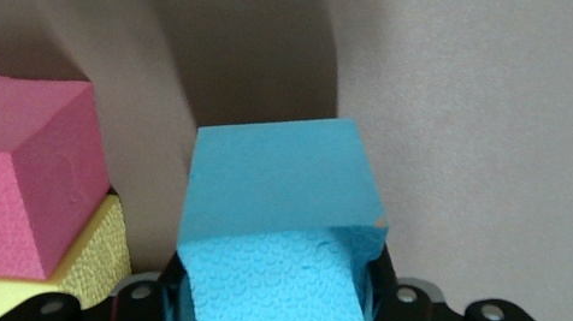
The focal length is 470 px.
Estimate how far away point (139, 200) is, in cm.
23.3
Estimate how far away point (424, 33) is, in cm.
18.8
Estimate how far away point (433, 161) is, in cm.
21.5
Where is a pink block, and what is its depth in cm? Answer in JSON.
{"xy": [16, 164], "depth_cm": 15.8}
